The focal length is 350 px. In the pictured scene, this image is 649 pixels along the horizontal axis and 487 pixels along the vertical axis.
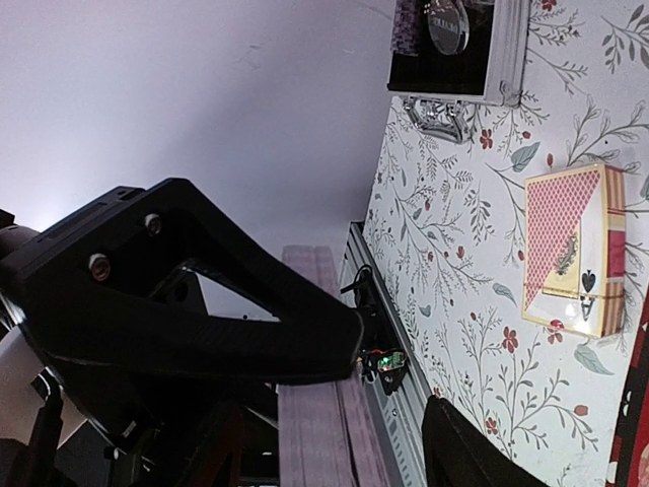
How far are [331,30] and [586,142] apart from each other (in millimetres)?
409

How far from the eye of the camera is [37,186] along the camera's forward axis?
0.476 meters

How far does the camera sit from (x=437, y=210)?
343 millimetres

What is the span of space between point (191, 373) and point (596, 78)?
23.9cm

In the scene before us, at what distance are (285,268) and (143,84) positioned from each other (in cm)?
50.3

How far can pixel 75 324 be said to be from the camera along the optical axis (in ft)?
0.200

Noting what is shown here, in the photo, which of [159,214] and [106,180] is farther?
[106,180]

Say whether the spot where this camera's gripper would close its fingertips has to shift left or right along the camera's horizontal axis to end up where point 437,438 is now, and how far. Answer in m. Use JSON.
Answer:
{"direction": "right", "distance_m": 0.027}

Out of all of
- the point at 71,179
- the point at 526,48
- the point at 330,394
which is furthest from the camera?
the point at 71,179

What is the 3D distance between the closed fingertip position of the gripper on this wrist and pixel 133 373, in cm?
7.0

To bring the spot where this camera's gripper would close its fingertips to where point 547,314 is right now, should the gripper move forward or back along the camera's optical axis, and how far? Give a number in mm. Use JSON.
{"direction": "forward", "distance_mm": 79}

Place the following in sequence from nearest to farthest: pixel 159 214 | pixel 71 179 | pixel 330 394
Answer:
pixel 330 394 < pixel 159 214 < pixel 71 179

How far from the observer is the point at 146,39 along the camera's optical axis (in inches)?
15.66

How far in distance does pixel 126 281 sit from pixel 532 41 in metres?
0.280

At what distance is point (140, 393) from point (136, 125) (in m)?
0.493

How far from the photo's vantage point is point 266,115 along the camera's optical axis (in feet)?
1.664

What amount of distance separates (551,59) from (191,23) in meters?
0.453

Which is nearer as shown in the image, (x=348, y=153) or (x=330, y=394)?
(x=330, y=394)

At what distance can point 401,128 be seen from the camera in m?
0.428

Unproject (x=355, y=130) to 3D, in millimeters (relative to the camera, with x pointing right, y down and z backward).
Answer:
(48, -181, -545)

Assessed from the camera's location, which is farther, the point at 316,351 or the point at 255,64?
the point at 255,64

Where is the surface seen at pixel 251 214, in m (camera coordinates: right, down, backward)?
(-0.132, -0.048, -0.604)

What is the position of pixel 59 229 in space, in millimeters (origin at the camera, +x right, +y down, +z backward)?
(-78, -3, -80)

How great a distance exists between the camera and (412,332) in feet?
1.280

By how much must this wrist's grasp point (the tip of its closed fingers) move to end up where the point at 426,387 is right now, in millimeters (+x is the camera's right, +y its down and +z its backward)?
(108, 107, -252)

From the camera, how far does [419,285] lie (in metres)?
0.380

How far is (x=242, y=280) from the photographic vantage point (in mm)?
87
